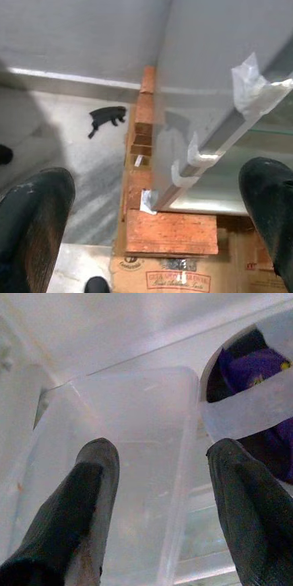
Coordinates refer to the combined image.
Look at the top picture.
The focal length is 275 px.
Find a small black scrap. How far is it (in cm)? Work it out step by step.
Location: (105, 118)
Edges: (92, 124), (125, 108)
Size in pixels = sqrt((125 - 92)**2 + (124 - 108)**2) = 37 px
Physical size ~ 12.1 cm
Distance from the camera = focal length * physical size / size in pixels = 275 * 12.1 / 37 = 89.9 cm
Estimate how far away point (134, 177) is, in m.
0.636
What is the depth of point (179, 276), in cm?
72.7
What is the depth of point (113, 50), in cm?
73.2
